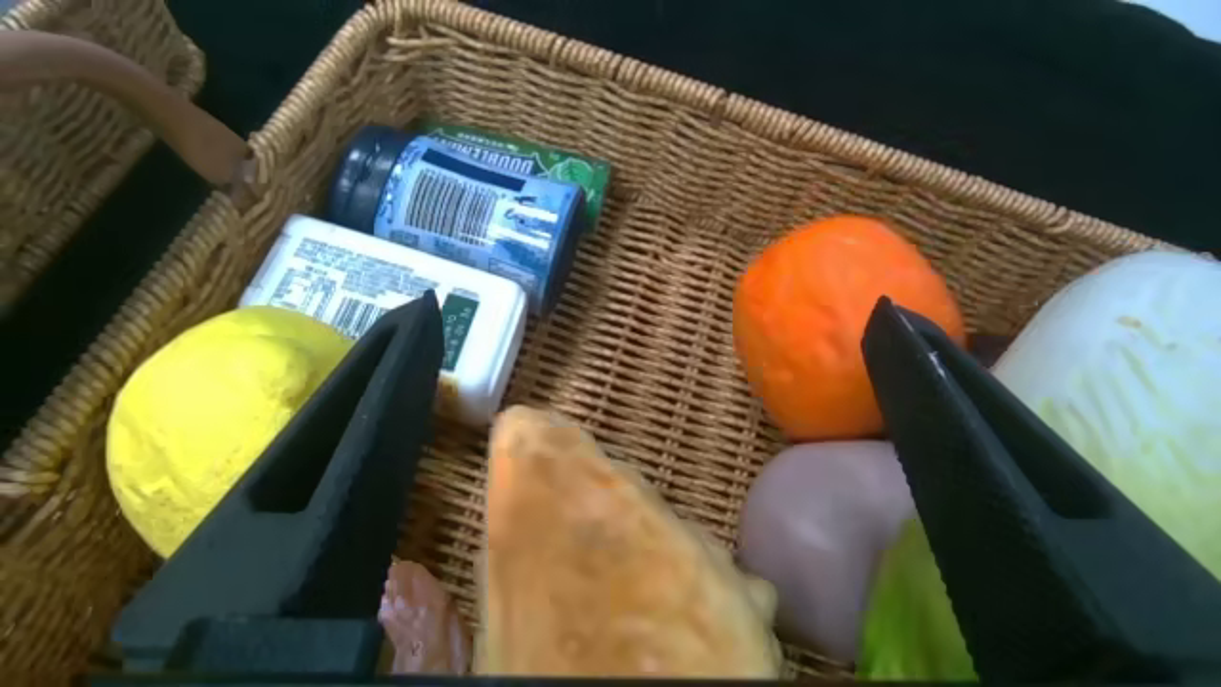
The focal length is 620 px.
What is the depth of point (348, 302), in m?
0.186
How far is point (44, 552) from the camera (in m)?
0.144
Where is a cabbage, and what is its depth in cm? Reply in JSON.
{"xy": [1126, 363], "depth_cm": 12.9}
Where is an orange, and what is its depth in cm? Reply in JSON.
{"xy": [836, 327], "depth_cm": 19.1}
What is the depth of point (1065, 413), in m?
0.128
